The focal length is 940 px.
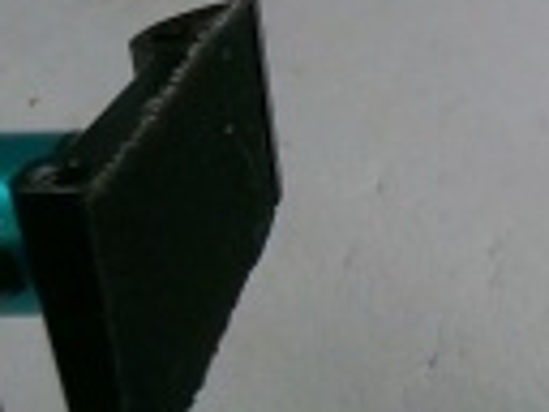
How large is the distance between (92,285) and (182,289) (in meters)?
0.013

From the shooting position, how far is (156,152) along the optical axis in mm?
89

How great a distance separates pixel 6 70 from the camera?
0.234 metres

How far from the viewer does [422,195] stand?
0.194 metres

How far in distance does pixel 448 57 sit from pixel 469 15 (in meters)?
0.016

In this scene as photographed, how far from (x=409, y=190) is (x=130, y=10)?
0.090 meters

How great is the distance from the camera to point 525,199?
0.620ft

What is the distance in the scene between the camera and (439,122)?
205mm

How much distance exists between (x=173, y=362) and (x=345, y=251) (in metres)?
0.099

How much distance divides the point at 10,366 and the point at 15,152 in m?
0.101

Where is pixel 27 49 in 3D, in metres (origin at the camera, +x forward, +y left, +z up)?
(0.238, 0.056, 0.037)

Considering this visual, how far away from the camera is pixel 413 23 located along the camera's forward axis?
225mm

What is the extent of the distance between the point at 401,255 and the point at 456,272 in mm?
12

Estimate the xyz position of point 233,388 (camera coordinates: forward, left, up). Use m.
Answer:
(0.176, 0.006, -0.032)

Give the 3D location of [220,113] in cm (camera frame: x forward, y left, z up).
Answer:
(10.2, 0.5, 1.0)

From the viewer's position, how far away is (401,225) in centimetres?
19.0

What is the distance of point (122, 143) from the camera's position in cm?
8.5

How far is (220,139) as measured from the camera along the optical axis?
0.334 feet
